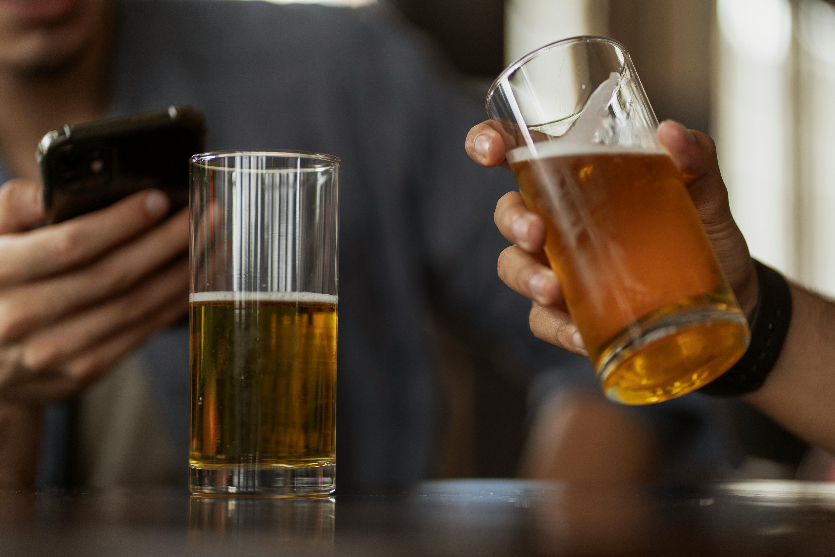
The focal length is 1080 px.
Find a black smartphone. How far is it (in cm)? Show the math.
Pixel: (118, 160)
Endpoints: (43, 182), (204, 135)
Span in the image = sqrt((204 - 43)^2 + (182 - 135)^2) = 168 px
True span: about 8.5 cm
Distance = focal length * true span / span in the image = 1080 * 8.5 / 168 = 54.6 cm
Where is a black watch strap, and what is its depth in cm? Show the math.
Pixel: (761, 337)
Endpoints: (732, 396), (782, 277)
Span in the image = sqrt((782 - 732)^2 + (396 - 277)^2) = 129 px
True span: about 6.4 cm
Distance = focal length * true span / span in the image = 1080 * 6.4 / 129 = 53.6 cm
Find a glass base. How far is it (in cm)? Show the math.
Pixel: (672, 354)
Endpoints: (600, 382), (747, 326)
Span in the image = sqrt((747 - 600)^2 + (382 - 326)^2) = 157 px
True span: about 5.4 cm
Distance = focal length * true span / span in the image = 1080 * 5.4 / 157 = 37.1 cm
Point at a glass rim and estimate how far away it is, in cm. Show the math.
Pixel: (264, 153)
Endpoints: (192, 156), (341, 159)
Span in the image = sqrt((341 - 192)^2 + (159 - 156)^2) = 149 px
True span: about 5.7 cm
Distance = focal length * true span / span in the image = 1080 * 5.7 / 149 = 41.3 cm
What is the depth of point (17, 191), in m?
0.580
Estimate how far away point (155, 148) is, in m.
0.554
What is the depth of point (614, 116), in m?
0.388
